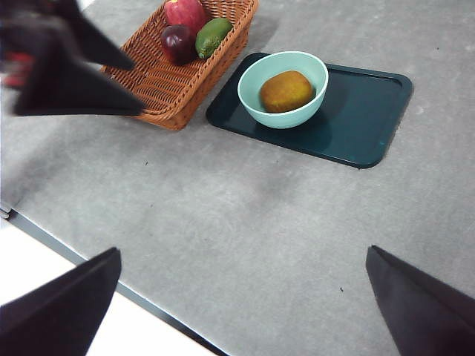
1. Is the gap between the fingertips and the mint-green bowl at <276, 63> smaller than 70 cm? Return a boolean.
true
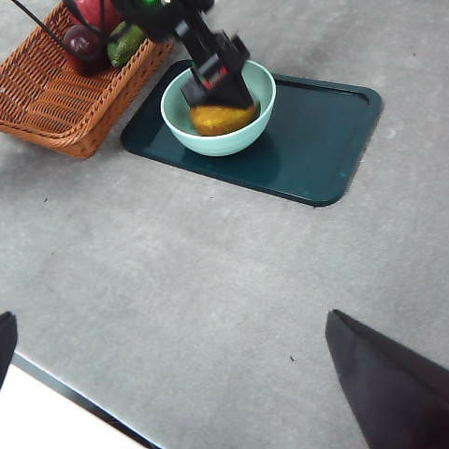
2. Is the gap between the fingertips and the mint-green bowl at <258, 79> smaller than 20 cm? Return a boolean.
false
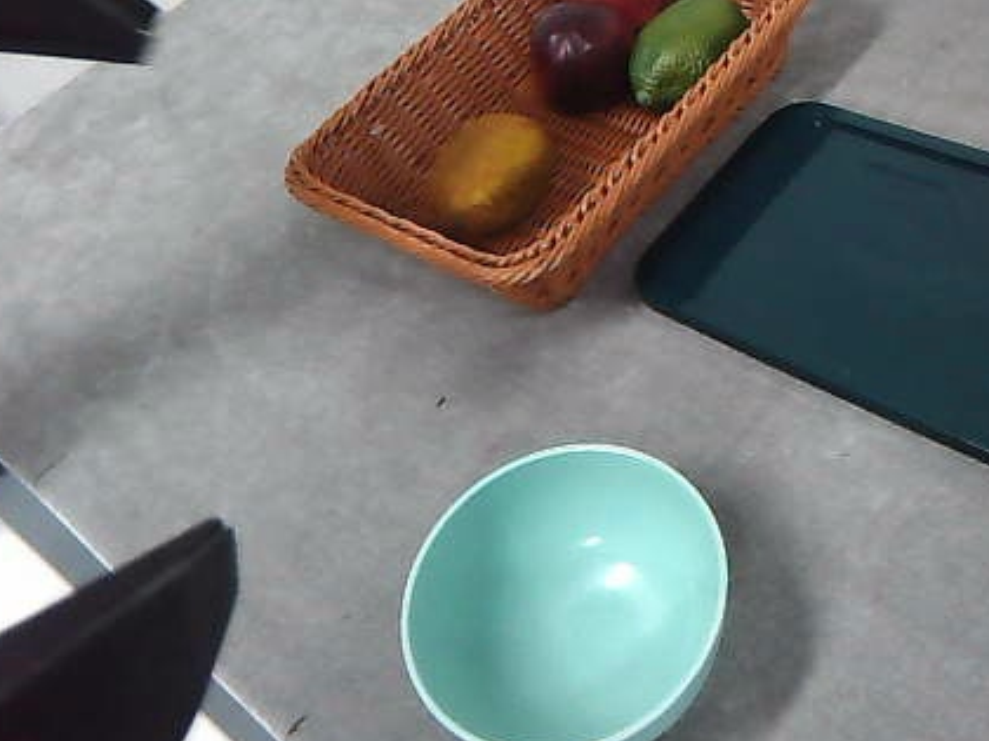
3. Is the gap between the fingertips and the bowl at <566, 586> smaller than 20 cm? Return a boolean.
false
